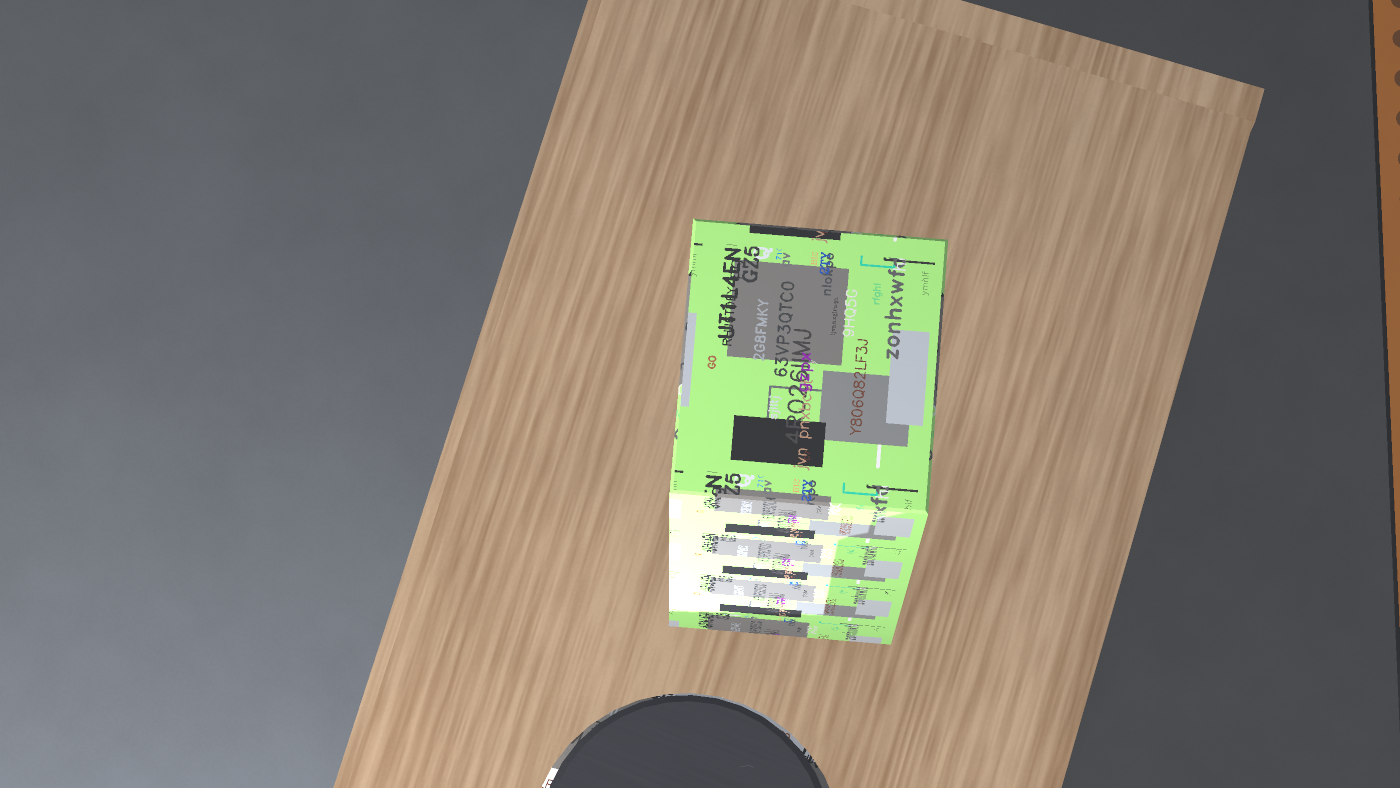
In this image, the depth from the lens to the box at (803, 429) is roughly 118 cm.
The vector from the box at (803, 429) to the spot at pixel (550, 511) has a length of 21 cm.
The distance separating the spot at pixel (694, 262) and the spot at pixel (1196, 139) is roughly 27 cm.
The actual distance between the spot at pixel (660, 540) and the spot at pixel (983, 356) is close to 11 cm.
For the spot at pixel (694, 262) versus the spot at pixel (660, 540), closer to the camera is the spot at pixel (694, 262).
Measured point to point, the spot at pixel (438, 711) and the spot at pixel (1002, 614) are 17 cm apart.
